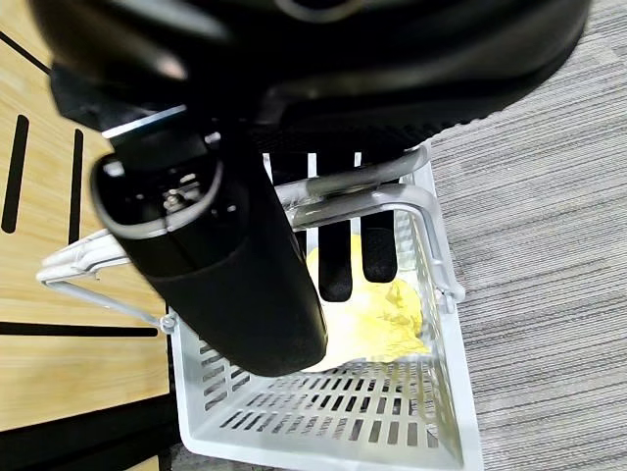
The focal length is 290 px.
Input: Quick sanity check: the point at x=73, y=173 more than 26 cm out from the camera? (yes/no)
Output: yes
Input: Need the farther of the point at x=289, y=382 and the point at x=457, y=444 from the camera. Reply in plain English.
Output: Farther: the point at x=289, y=382
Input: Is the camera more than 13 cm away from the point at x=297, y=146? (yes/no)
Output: no
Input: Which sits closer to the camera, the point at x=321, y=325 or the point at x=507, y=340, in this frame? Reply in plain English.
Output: That's the point at x=321, y=325.
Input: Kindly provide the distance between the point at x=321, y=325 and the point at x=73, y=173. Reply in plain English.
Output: They're about 62.1 cm apart.
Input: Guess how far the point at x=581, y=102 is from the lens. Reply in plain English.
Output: The camera is 61.4 cm from the point at x=581, y=102.
